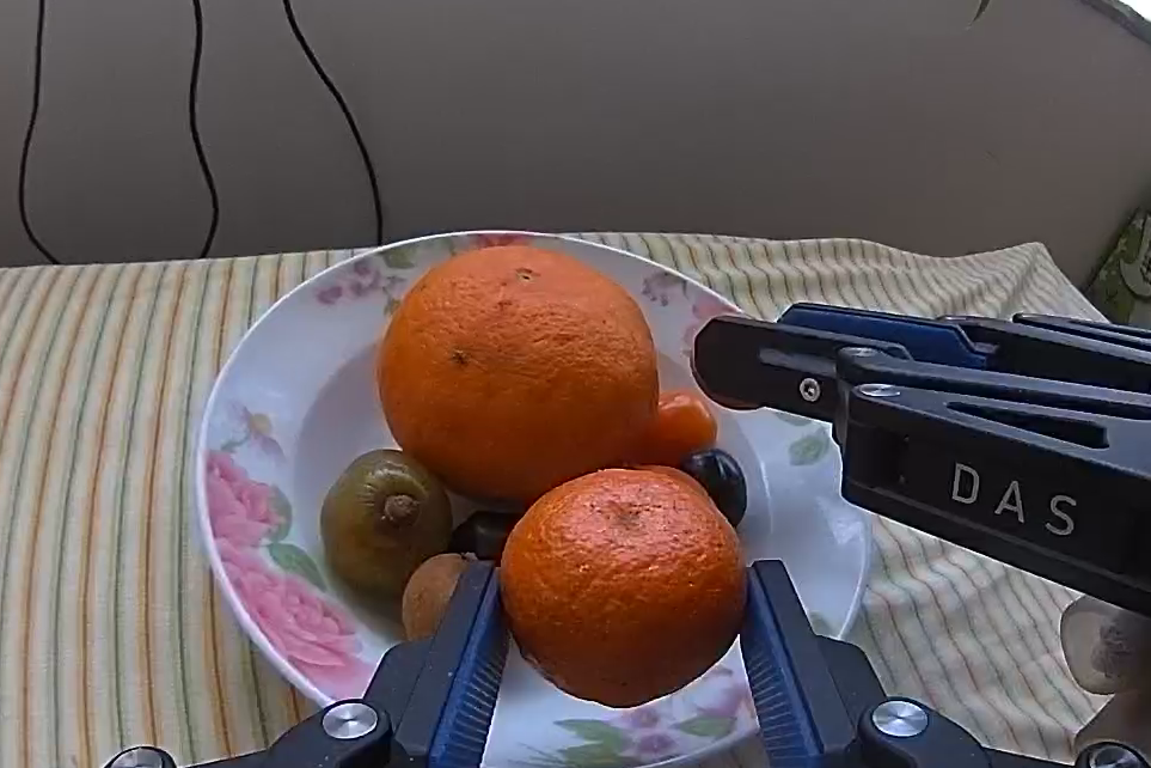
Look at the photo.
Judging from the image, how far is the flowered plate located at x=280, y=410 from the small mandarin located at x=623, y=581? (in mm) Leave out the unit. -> 123
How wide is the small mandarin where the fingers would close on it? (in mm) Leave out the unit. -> 37
